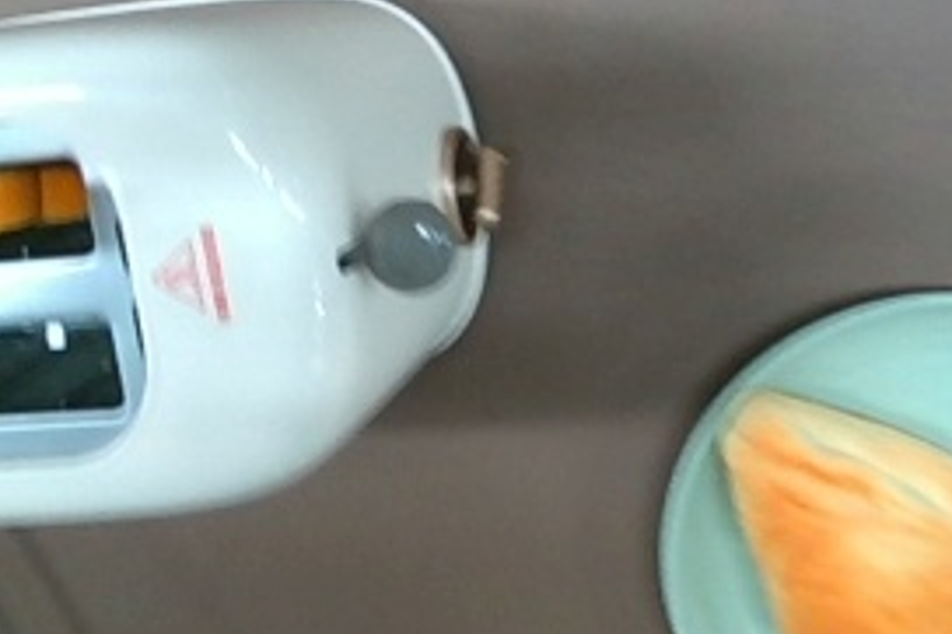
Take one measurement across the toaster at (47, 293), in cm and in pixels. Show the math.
True span ≈ 13.0 cm
Edge pixels: (12, 22), (76, 519)
Apparent span = √((76 − 12)² + (519 − 22)²) = 501 px
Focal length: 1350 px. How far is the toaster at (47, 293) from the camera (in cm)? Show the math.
Depth = focal length × true span / apparent span = 1350 × 13.0 / 501 = 35.0 cm
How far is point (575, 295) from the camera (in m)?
0.487
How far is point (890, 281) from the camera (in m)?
0.467
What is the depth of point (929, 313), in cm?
45.8
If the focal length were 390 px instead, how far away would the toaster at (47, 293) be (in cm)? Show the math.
Depth = focal length × true span / apparent span = 390 × 13.0 / 501 = 10.1 cm
